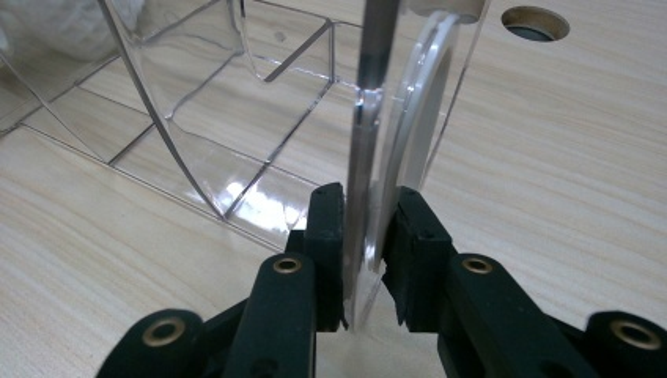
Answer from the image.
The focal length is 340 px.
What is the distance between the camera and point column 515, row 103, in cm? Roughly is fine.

About 21 cm from the camera.

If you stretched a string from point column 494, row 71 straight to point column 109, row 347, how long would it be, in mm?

About 266 mm, straight-line.

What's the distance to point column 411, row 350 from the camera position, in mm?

136 mm or so.

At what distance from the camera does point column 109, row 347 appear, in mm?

Depth: 140 mm.

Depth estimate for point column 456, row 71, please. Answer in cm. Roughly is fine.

That's 23 cm.

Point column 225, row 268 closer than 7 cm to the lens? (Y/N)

N

